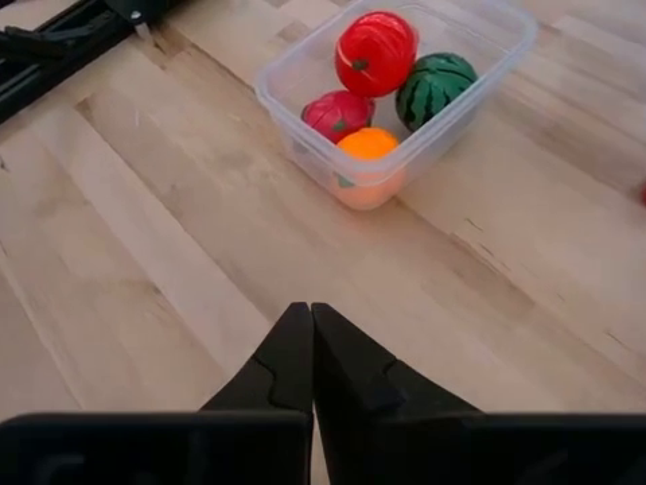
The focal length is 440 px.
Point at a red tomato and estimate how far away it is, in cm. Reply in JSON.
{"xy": [377, 45], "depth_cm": 30.1}
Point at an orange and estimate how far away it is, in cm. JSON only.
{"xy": [372, 142], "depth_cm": 30.5}
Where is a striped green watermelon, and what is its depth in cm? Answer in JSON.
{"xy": [443, 74], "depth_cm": 30.9}
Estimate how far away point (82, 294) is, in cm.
34.8
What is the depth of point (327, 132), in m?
0.325
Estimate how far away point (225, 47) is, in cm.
45.0
